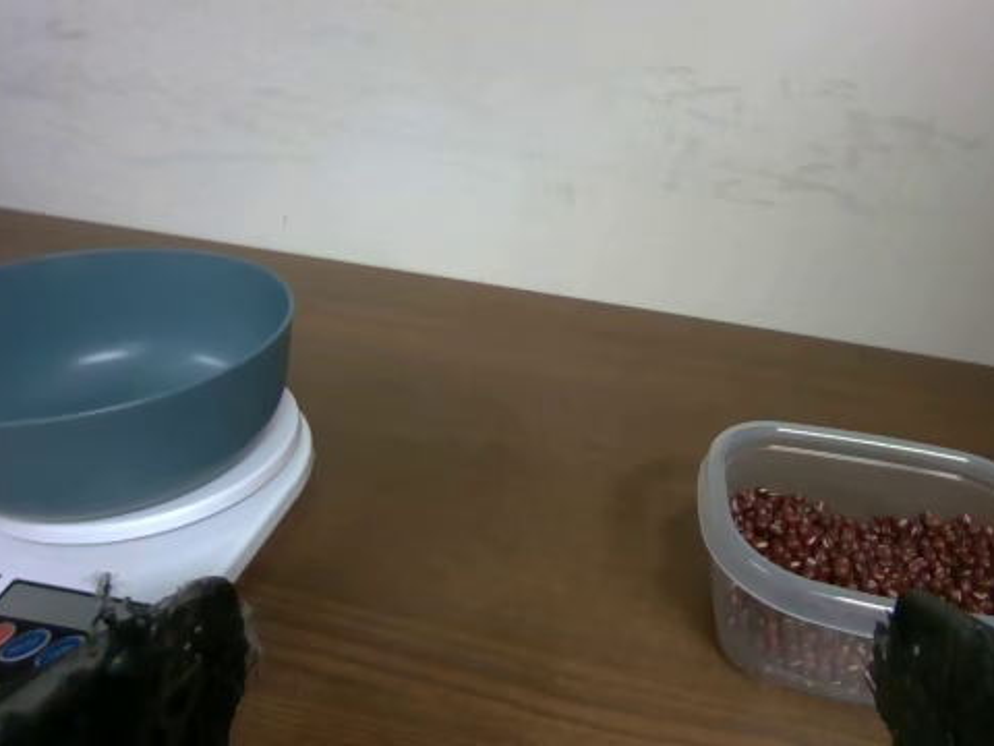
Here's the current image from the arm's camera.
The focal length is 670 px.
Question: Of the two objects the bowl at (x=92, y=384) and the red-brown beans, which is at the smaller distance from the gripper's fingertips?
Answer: The red-brown beans.

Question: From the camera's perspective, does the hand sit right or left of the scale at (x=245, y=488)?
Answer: Right.

